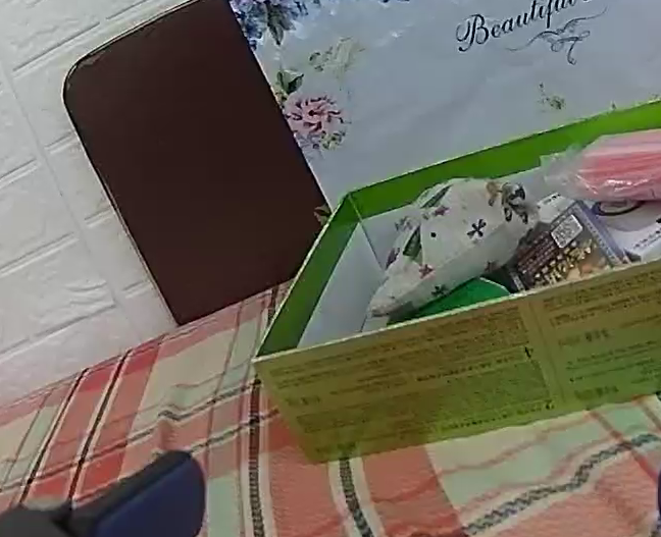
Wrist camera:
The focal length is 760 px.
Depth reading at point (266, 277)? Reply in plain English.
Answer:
Point (266, 277) appears at a camera distance of 66.0 cm.
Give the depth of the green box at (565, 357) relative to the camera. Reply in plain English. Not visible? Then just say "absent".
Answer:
In this image, the depth of the green box at (565, 357) is roughly 31.4 cm.
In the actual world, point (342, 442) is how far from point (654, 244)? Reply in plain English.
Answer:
A straight line from point (342, 442) to point (654, 244) would be 18.6 cm long.
